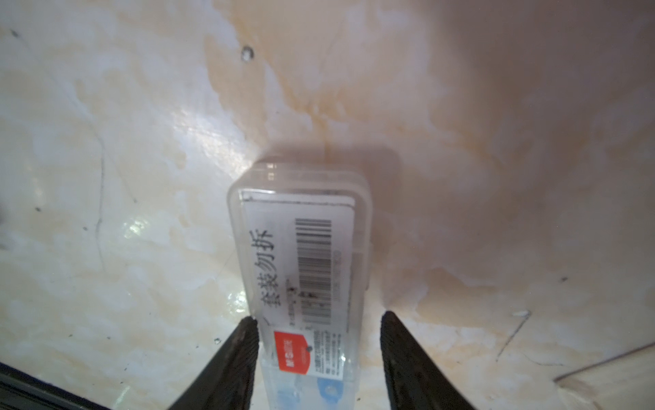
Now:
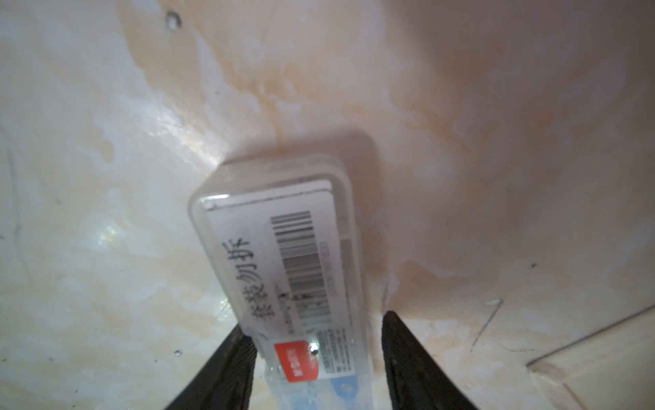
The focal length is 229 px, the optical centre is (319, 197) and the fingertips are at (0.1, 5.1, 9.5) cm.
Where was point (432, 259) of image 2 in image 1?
[461, 267]
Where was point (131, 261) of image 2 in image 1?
[187, 254]
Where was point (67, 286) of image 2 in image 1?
[131, 273]
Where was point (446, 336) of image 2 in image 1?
[472, 343]
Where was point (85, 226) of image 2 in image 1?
[153, 222]
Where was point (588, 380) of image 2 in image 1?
[620, 400]
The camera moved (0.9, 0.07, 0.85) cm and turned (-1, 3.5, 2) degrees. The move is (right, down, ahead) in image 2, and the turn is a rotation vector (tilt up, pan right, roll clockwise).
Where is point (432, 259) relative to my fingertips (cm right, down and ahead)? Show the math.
Match in image 1: (461, 267)
Lens distortion: small
Without the rotation = (461, 267) rotated by (1, -3.5, -2) degrees = (444, 256)
Shift in x = 444 - 432 = 12 px
Pixels from centre = 444 - 319 = 125 px
Depth = (focal length * move right - pixels from centre * move ahead) / shift = (229 * 0.9 - 125 * 0.85) / 12 = (206.1 - 106.25) / 12 = 99.85 / 12 = 8.3 cm
Right of the camera ~ 4.1 cm
Down from the camera ~ 2.1 cm
From the fingertips = (right, down, depth) - fingertips = (4.1, 2.1, 8.3) - (0.1, 5.1, 9.5) = (4.0, -3.0, -1.2) cm
Would the fingertips close on that exact spot? no
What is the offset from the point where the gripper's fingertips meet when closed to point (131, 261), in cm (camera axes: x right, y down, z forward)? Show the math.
Match in image 1: (187, 254)
Lens distortion: small
Without the rotation = (187, 254) rotated by (1, -3.5, -2) degrees = (170, 257)
Shift in x = 170 - 131 = 39 px
Pixels from centre = 170 - 319 = -149 px
Depth = (focal length * move right - pixels from centre * move ahead) / shift = (229 * 0.9 - (-149) * 0.85) / 39 = (206.1 - (-126.65)) / 39 = 332.75 / 39 = 8.5 cm
Right of the camera ~ -7.0 cm
Down from the camera ~ 2.2 cm
From the fingertips = (right, down, depth) - fingertips = (-7.0, 2.2, 8.5) - (0.1, 5.1, 9.5) = (-7.1, -2.9, -1.0) cm
Would the fingertips close on that exact spot? no
